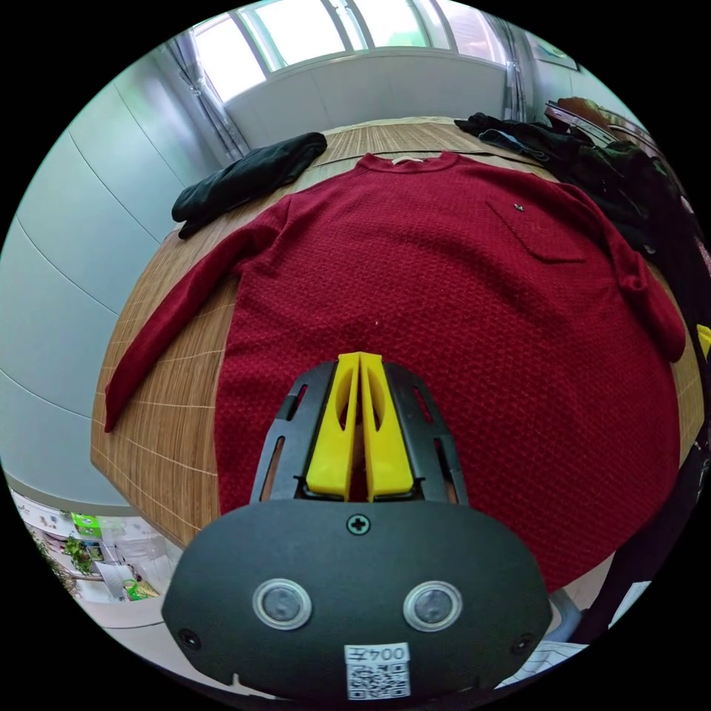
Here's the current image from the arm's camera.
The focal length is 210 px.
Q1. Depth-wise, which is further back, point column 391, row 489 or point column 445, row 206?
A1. point column 445, row 206

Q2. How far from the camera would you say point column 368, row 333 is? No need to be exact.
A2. 0.17 m

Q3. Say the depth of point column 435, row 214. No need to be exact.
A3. 0.20 m

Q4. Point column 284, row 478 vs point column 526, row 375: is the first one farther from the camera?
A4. no

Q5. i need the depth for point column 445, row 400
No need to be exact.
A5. 0.14 m

